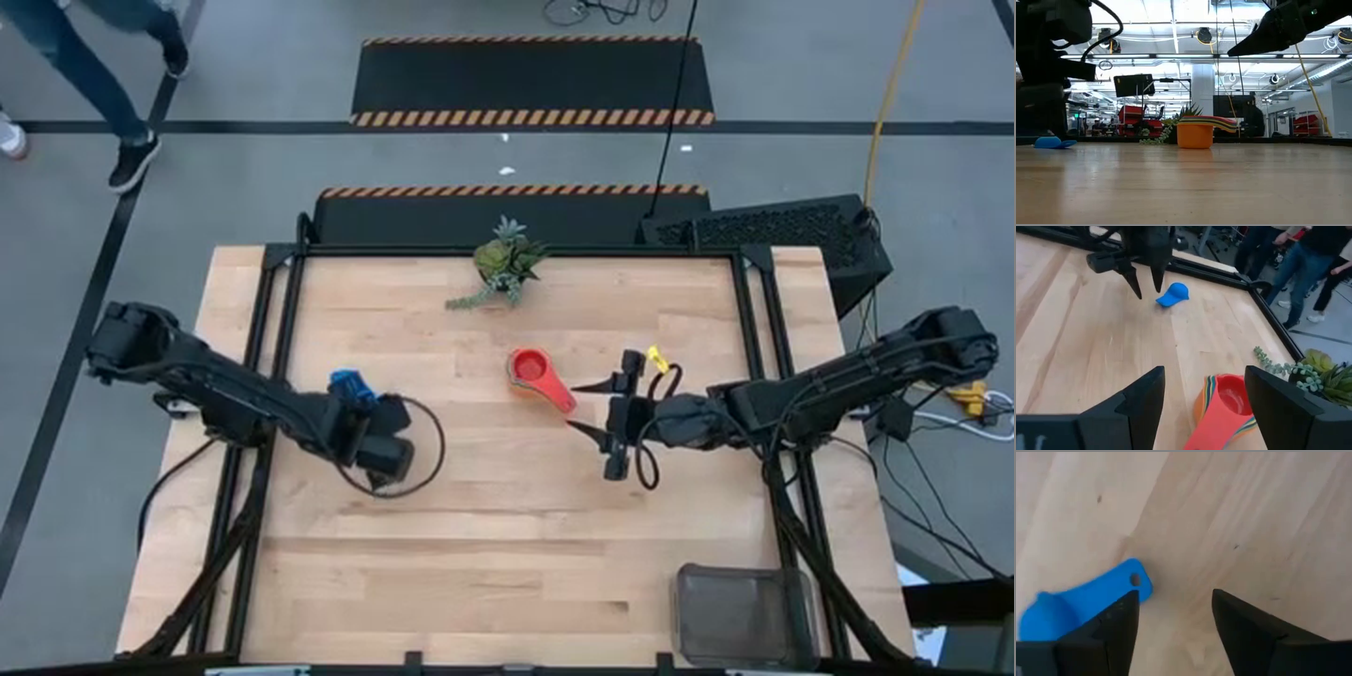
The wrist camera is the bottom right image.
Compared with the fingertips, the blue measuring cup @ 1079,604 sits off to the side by 2.9 inches left.
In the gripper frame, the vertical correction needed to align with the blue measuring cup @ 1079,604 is 1.1 inches down.
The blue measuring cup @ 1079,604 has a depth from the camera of 6.4 inches.
